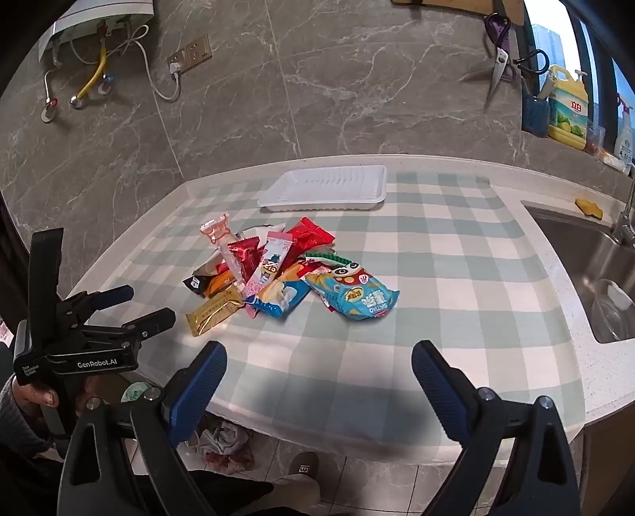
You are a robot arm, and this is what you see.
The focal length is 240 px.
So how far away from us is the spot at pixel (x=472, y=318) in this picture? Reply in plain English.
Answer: Measured from the camera, the spot at pixel (x=472, y=318) is 0.251 m away.
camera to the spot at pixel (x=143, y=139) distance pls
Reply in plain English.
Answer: From where the picture was taken, the spot at pixel (x=143, y=139) is about 0.563 m away.
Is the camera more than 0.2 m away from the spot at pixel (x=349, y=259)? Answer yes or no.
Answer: Yes.
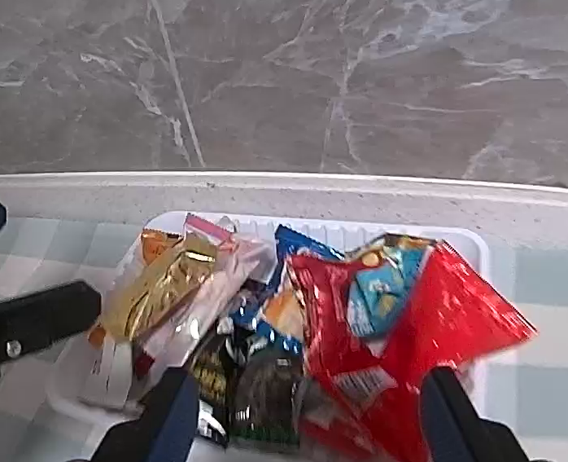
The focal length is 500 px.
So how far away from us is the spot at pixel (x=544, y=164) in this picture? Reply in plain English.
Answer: Measured from the camera, the spot at pixel (x=544, y=164) is 0.326 m away.
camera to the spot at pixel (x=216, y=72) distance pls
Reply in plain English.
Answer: From where the picture was taken, the spot at pixel (x=216, y=72) is about 0.358 m away.
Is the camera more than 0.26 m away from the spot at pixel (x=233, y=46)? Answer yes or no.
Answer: Yes.
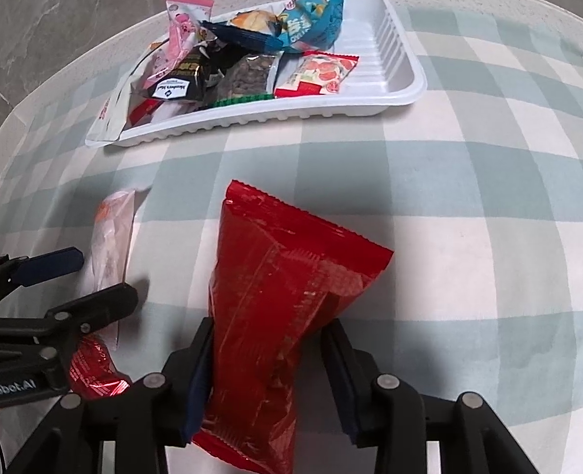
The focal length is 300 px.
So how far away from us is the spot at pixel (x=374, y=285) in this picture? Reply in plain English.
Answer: Measured from the camera, the spot at pixel (x=374, y=285) is 0.138 m away.
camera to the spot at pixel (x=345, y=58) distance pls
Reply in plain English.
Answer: From where the picture was taken, the spot at pixel (x=345, y=58) is about 0.204 m away.
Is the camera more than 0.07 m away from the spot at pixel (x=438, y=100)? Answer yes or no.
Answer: Yes.
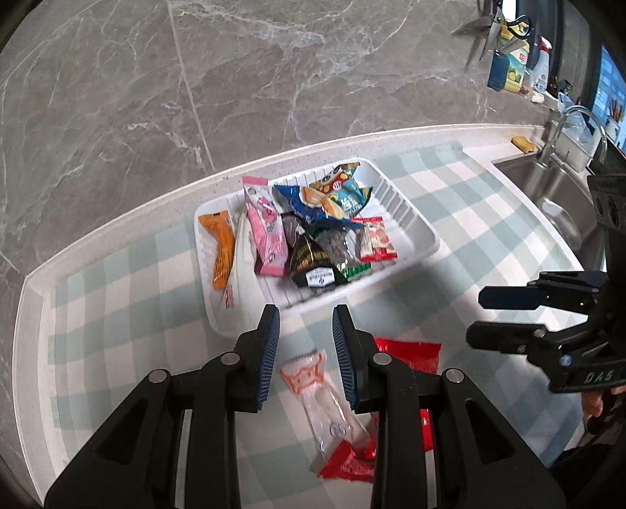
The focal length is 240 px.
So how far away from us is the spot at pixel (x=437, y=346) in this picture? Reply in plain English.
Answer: Measured from the camera, the spot at pixel (x=437, y=346) is 0.209 m away.
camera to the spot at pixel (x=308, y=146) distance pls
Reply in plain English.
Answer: From where the picture was taken, the spot at pixel (x=308, y=146) is about 0.353 m away.
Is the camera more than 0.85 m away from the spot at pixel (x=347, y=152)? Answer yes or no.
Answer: No.
